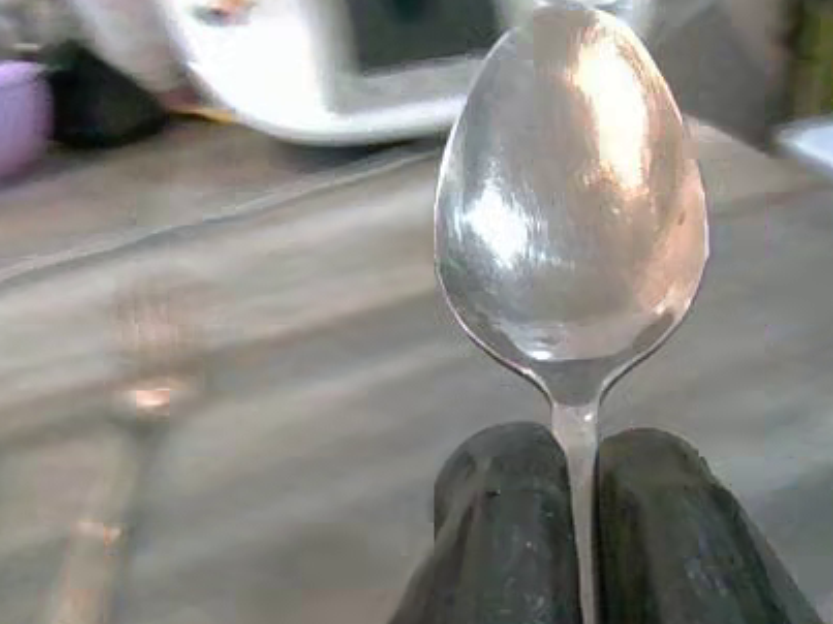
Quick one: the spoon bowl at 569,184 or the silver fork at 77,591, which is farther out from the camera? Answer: The silver fork.
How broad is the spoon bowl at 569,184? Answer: 4.1 cm.
